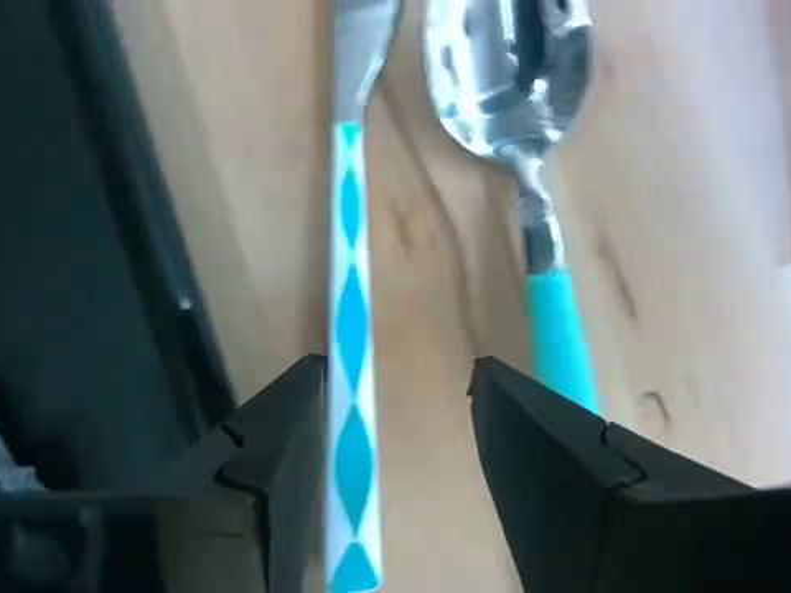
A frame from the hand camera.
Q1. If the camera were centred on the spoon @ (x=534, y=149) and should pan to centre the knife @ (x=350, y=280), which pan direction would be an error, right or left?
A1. Right

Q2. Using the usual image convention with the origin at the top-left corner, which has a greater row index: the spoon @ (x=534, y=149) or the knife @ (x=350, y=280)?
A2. The knife

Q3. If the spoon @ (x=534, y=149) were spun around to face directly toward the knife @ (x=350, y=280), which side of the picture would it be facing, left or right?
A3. Left

